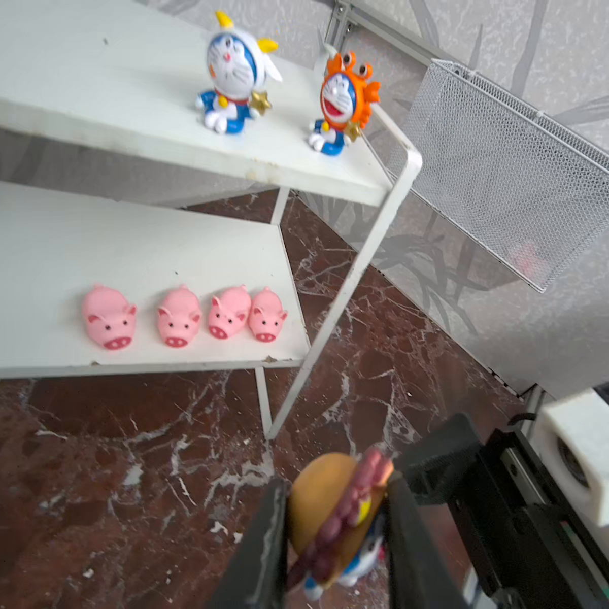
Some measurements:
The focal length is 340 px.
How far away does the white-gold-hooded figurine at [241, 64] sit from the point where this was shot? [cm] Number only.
16.1

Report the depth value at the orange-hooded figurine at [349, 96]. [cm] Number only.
19.3

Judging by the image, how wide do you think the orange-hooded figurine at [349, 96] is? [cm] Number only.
3.1

